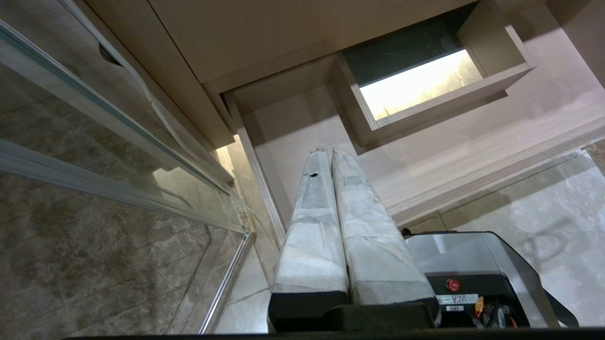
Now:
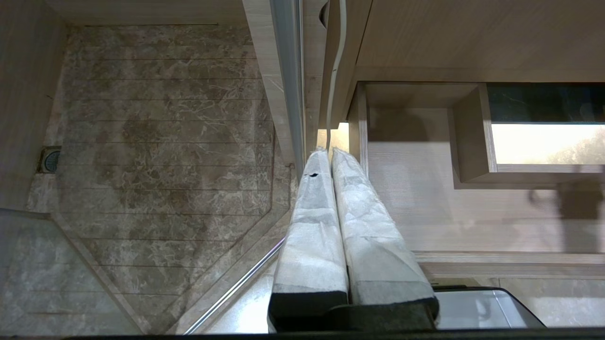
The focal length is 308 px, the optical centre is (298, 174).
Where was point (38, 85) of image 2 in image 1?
out of view
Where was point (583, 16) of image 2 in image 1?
out of view
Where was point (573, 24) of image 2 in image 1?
out of view
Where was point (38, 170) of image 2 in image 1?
out of view
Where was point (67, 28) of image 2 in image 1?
out of view
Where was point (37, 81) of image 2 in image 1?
out of view
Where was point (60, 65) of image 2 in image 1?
out of view
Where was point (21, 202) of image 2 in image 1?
out of view
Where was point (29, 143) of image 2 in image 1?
out of view
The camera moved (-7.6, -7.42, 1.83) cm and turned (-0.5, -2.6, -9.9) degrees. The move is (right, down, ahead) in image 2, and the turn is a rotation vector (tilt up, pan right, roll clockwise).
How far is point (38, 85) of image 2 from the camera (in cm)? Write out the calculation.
Same point in image 1: out of view, so can't triangulate
Depth ~ 105.5 cm
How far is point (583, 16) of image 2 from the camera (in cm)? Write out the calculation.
Same point in image 1: out of view, so can't triangulate
Depth ~ 41.8 cm
